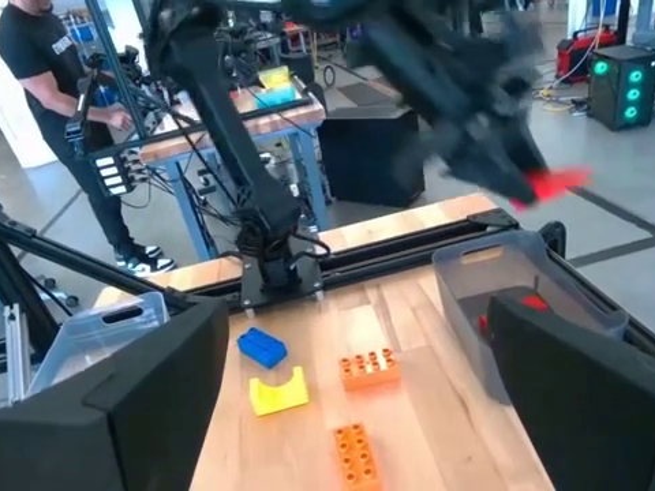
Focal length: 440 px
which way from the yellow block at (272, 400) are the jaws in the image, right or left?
right
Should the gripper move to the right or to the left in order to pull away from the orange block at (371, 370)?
left
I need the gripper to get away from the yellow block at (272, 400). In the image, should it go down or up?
up
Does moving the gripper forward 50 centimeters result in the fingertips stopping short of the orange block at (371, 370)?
no
